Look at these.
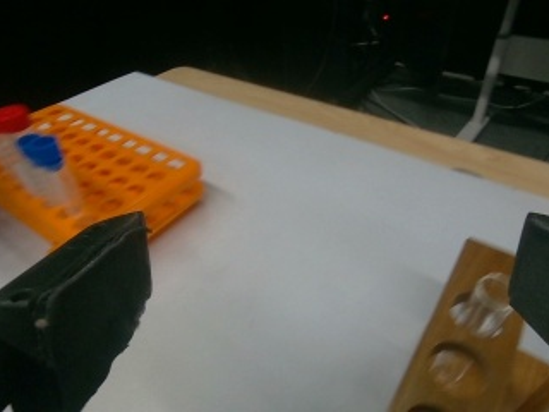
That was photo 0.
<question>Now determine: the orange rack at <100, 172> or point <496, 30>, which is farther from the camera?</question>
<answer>point <496, 30></answer>
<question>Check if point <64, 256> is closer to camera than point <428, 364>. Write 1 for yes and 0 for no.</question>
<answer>1</answer>
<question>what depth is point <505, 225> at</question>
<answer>approx. 313 millimeters</answer>
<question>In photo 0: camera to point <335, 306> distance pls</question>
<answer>approx. 267 millimeters</answer>
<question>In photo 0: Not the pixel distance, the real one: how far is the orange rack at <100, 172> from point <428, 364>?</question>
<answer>approx. 305 millimeters</answer>
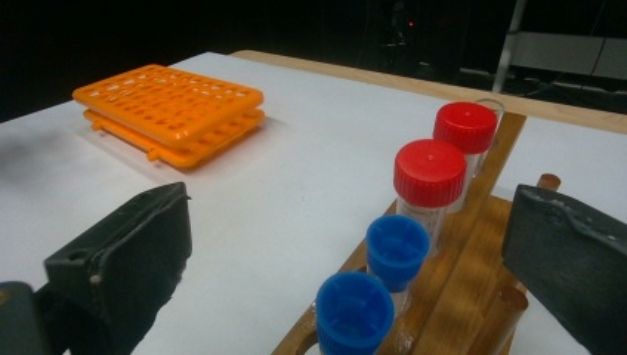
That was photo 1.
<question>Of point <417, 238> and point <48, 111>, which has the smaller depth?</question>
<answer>point <417, 238></answer>
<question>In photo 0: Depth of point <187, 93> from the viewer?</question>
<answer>approx. 564 millimeters</answer>
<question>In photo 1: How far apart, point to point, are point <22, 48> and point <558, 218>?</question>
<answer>approx. 1085 millimeters</answer>
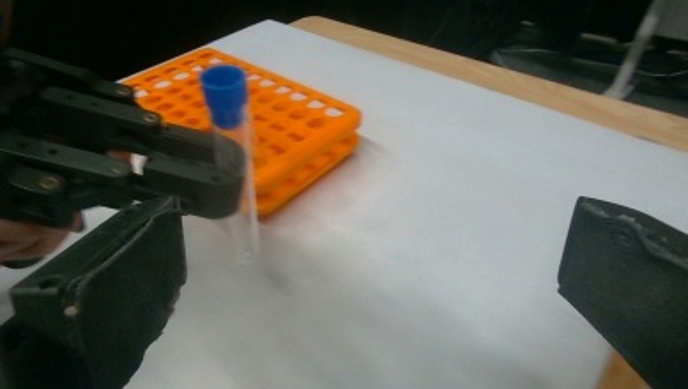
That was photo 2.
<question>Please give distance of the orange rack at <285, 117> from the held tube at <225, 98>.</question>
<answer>approx. 199 millimeters</answer>
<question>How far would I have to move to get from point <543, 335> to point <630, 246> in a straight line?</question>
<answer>approx. 187 millimeters</answer>
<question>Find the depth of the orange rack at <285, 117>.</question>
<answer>approx. 328 millimeters</answer>
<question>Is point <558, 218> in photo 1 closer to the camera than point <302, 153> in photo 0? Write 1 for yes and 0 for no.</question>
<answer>1</answer>
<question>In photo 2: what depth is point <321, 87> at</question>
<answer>approx. 460 millimeters</answer>
